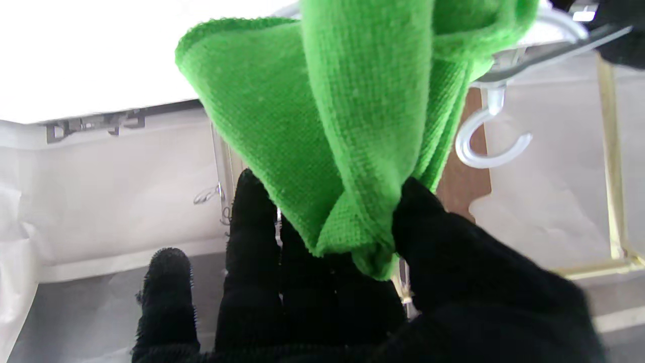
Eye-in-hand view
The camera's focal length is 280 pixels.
Input: The surface at (x=619, y=156) is how far from the surface at (x=140, y=57), in millimetres? Tell me briefly.
Output: ~633mm
Input: The surface at (x=135, y=287) is how far from the surface at (x=595, y=67), in millimetres? Tell me briefly.
Output: ~1116mm
Input: The surface at (x=244, y=264) is how far from the surface at (x=147, y=235), in millimetres? Tell me briefly.
Output: ~572mm
Input: Quick one: depth of the surface at (x=595, y=67), in millimetres? Answer in a sentence.
Output: It's 613mm away.
Input: Need depth of the surface at (x=163, y=331) from the camera. In millimetres, please. Tell me briefly.
Output: Estimated at 93mm.
Input: Looking at this photo, what's the depth of the surface at (x=147, y=235), in millimetres? Answer in a sentence.
Output: The surface at (x=147, y=235) sits about 571mm away.
Input: Distance of the surface at (x=619, y=156) from the lens, in millimetres? Tell me briefly.
Output: Somewhere near 325mm.
